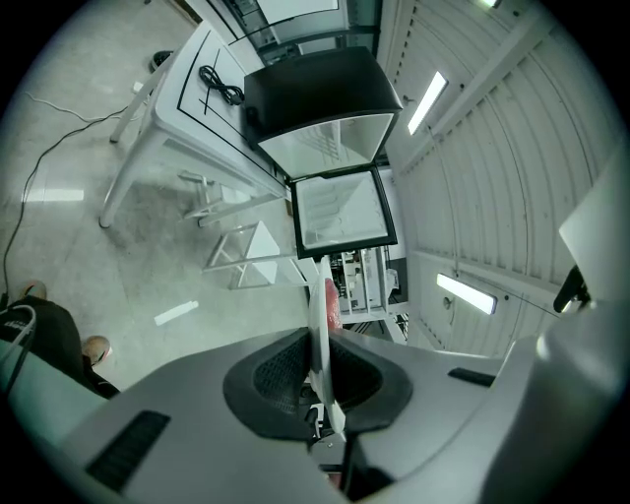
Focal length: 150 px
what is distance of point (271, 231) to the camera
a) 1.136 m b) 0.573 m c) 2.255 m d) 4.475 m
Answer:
c) 2.255 m
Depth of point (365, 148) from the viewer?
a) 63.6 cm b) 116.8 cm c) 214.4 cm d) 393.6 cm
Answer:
a) 63.6 cm
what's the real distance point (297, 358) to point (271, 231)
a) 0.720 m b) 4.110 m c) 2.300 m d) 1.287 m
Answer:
c) 2.300 m
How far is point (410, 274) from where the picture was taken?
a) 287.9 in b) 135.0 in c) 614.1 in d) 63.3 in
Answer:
b) 135.0 in
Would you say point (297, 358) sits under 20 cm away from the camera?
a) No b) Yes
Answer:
b) Yes
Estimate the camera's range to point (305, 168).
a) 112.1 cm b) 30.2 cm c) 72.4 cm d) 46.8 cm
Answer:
c) 72.4 cm
